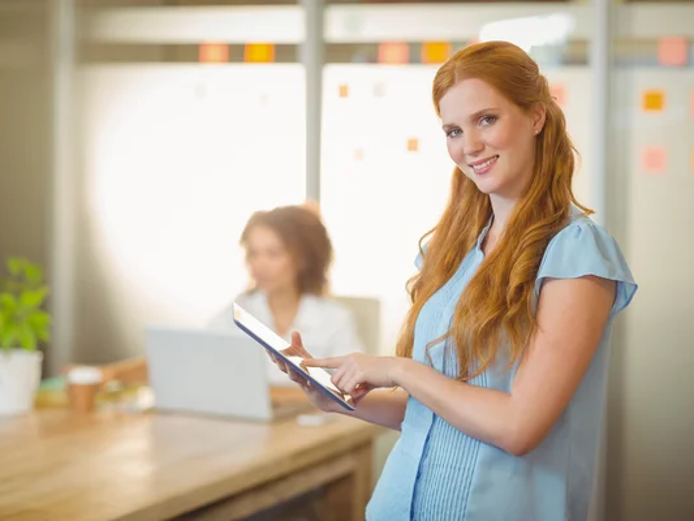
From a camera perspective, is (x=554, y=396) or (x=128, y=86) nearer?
(x=554, y=396)

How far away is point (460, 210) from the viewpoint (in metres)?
1.73

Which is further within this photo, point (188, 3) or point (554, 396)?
point (188, 3)

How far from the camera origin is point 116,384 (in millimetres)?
3420

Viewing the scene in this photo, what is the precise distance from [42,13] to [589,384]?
4.06 meters

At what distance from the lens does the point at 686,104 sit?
13.3 ft

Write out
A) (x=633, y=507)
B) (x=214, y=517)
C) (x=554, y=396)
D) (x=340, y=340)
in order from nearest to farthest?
(x=554, y=396)
(x=214, y=517)
(x=340, y=340)
(x=633, y=507)

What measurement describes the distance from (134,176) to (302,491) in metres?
2.54

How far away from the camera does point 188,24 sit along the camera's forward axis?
474 cm

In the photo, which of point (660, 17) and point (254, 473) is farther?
point (660, 17)

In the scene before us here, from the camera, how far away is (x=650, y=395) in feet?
13.7

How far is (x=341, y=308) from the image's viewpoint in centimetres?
358

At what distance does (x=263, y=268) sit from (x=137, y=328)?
1558 millimetres

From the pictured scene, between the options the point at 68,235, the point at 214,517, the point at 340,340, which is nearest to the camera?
the point at 214,517

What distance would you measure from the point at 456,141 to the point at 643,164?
2717 millimetres

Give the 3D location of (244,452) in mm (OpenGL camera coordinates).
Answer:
(-234, -438, -2587)

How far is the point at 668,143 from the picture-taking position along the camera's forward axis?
13.4 feet

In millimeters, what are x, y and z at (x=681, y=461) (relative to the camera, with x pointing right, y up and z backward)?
(1219, -733, -4156)

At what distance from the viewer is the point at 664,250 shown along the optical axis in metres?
4.11

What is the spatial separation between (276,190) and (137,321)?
874 mm

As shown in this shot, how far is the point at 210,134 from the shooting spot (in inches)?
187

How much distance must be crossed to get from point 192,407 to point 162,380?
0.11 metres

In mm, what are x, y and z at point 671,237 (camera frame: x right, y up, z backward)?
(1166, 82, -4100)
